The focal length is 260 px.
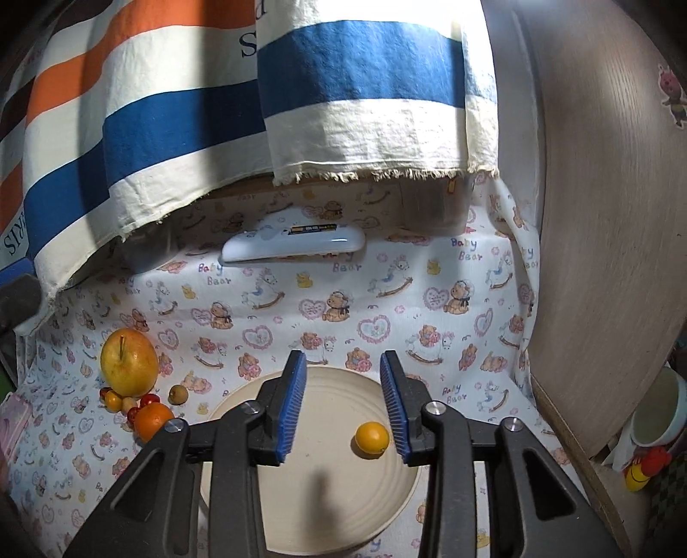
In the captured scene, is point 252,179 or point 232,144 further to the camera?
point 252,179

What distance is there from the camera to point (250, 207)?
1.106ft

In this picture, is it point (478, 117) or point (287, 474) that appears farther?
point (287, 474)

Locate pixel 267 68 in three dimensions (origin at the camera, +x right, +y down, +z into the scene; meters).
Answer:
(-0.056, -0.164, 0.138)

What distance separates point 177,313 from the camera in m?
0.267

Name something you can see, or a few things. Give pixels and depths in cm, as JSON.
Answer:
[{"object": "plate", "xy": [326, 515], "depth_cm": 14.5}]

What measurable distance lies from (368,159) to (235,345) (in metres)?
0.248

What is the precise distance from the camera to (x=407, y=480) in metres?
0.157

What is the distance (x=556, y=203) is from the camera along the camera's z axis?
19.6 cm

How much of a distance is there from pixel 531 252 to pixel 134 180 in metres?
0.381

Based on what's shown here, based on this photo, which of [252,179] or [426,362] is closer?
[426,362]

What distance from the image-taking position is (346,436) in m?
0.213

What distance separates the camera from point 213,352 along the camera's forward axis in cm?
29.1

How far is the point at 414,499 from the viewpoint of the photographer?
15.8 cm

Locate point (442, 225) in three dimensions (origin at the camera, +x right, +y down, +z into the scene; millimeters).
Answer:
(103, -66, 257)

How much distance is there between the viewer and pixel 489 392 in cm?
27.4

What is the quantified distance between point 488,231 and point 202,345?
37.2 cm

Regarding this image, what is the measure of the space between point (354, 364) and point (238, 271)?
0.164 metres
